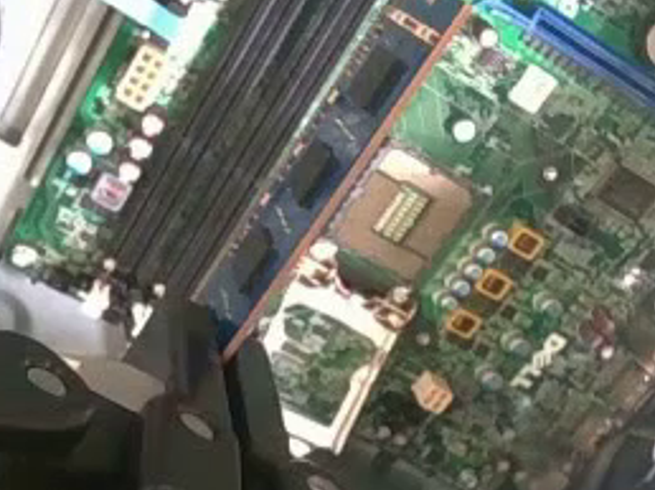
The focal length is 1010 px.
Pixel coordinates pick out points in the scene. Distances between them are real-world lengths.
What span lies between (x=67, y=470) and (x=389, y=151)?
10.66 inches

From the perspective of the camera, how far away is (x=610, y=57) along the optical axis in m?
0.360

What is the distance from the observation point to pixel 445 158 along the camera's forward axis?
0.371 meters

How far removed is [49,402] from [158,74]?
24.1 centimetres

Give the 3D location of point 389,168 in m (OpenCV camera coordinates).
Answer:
(0.021, -0.026, 0.367)

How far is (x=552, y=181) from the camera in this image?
1.246 feet

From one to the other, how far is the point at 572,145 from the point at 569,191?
0.017m

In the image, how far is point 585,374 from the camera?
41.4cm

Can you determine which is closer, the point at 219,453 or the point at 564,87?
the point at 219,453

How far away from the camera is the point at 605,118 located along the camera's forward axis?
14.75 inches

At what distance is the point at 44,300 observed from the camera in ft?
1.231

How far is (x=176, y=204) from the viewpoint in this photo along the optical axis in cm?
35.3

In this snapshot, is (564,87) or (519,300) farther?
(519,300)

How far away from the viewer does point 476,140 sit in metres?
0.370

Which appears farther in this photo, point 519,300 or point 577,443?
point 577,443

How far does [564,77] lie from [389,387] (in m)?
0.129

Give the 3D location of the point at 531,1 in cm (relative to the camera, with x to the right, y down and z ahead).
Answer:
(6.4, -7.8, 35.4)

